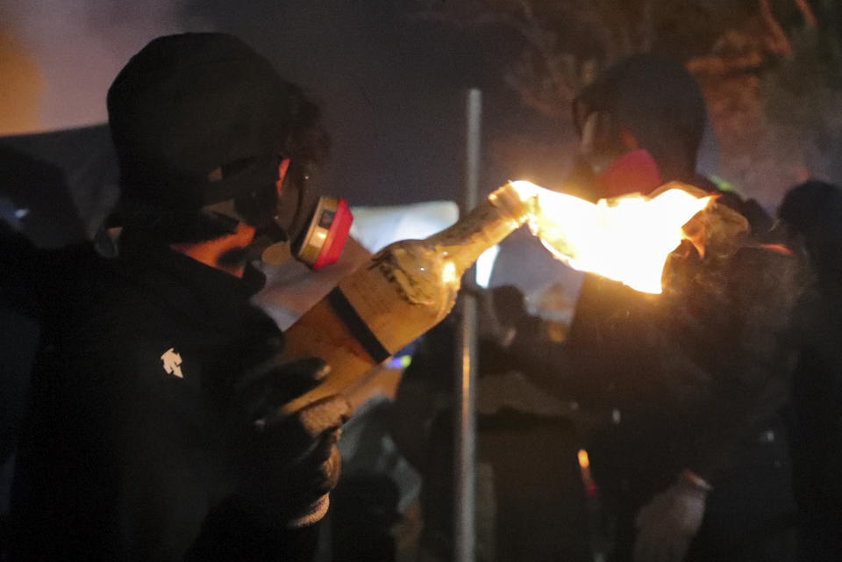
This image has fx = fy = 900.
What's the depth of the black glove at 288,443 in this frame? 828 mm
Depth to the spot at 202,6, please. 954 mm
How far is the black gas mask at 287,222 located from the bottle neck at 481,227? 196 mm
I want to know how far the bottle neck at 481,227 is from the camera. 846 mm
